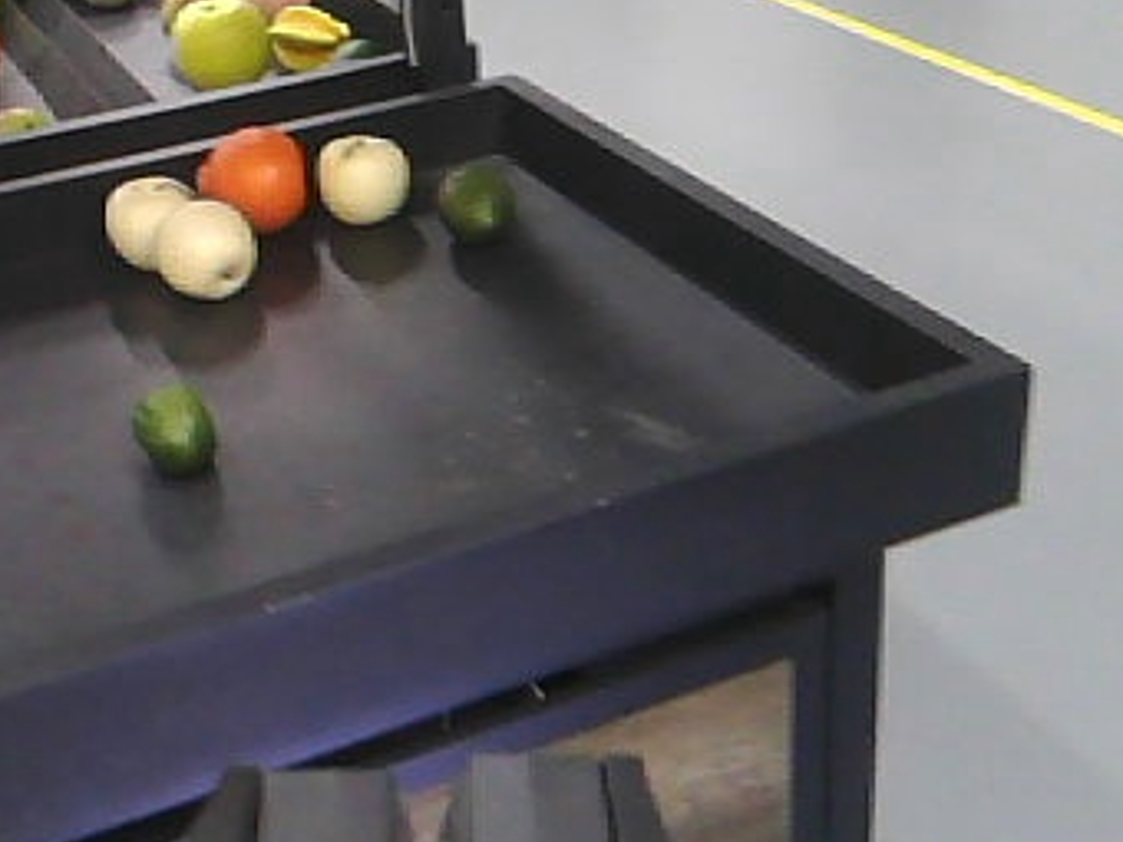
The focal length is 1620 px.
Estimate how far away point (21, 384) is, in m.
1.208
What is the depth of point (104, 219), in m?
1.419
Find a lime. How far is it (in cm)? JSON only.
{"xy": [176, 427], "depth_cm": 104.7}
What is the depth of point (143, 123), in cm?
150.7
